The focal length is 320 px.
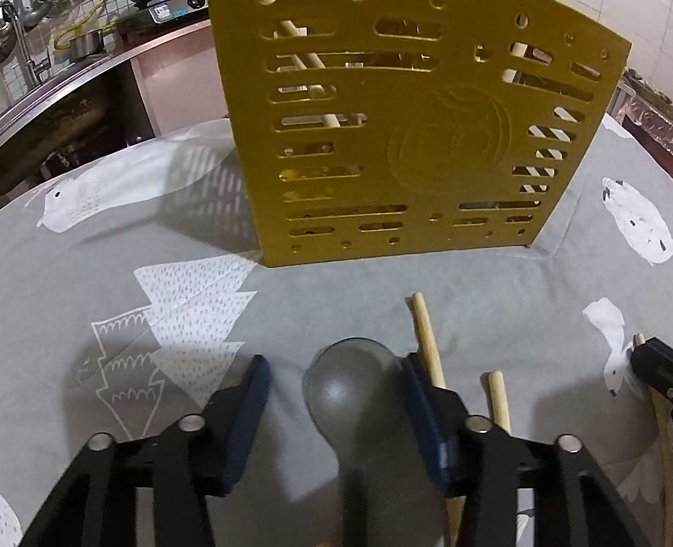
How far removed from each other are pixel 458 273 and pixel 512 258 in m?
0.036

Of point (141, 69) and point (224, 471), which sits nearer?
point (224, 471)

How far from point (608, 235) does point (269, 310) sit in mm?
226

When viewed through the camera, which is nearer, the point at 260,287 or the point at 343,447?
the point at 343,447

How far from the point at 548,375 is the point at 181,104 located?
1035mm

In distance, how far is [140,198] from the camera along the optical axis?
6.81 inches

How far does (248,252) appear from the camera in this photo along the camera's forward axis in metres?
0.155

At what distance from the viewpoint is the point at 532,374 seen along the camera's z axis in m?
0.118

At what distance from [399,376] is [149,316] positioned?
4.41 inches

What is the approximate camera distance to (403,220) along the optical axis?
0.446ft

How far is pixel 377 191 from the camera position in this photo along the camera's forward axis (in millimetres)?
121

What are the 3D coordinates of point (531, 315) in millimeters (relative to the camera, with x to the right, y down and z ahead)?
(94, 19, 135)

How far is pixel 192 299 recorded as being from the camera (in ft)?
0.449

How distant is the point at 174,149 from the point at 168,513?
0.218 metres

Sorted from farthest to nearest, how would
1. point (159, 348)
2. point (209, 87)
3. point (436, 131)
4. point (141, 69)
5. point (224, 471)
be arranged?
point (209, 87) → point (141, 69) → point (159, 348) → point (436, 131) → point (224, 471)

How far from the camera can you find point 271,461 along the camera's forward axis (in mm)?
100

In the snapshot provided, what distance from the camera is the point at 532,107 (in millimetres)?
91

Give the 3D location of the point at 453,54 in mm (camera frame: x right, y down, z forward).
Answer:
(34, -65, 75)

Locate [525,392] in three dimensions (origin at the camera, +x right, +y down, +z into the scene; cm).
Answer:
(8.0, 4.9, 11.4)

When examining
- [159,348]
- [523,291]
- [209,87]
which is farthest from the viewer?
[209,87]

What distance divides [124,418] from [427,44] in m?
0.171

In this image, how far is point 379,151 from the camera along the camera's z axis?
10.5 cm
